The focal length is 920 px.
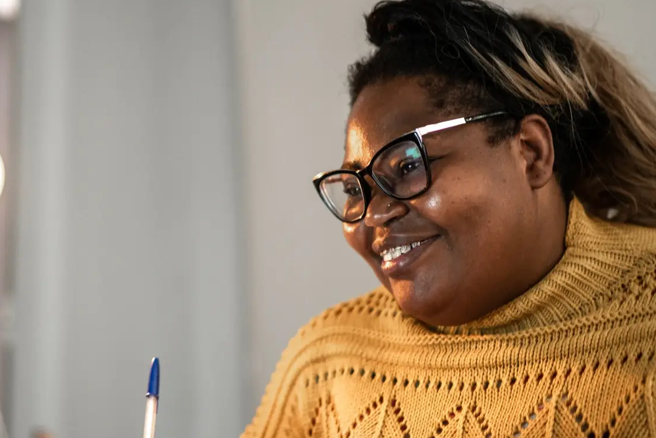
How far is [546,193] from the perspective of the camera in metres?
1.14

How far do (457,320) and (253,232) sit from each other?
127cm

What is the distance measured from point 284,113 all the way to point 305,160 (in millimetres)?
159

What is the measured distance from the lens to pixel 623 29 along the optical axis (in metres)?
1.59

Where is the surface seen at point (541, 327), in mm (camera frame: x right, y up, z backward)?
(232, -119, -1051)

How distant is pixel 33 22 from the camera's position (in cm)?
230

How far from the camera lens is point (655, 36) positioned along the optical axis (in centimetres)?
156

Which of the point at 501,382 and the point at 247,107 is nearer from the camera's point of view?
the point at 501,382

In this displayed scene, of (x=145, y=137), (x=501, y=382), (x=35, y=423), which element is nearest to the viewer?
(x=501, y=382)

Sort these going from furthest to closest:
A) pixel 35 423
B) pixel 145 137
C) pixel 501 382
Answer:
pixel 145 137 > pixel 35 423 > pixel 501 382

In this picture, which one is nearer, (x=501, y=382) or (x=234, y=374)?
(x=501, y=382)

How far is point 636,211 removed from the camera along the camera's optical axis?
120 cm

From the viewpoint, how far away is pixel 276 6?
7.69 feet

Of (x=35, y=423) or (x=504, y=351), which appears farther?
(x=35, y=423)

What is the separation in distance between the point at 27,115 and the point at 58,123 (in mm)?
89

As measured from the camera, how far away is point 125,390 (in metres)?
2.30

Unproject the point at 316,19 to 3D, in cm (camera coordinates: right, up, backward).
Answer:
(-3, 48, -220)

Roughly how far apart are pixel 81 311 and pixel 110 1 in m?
0.88

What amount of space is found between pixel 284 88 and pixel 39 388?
3.08 feet

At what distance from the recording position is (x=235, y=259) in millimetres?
2475

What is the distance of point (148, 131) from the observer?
2.50 m

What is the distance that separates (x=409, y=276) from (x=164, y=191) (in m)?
1.51

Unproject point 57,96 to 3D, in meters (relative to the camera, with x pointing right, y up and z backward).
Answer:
(-0.71, 0.32, -2.33)
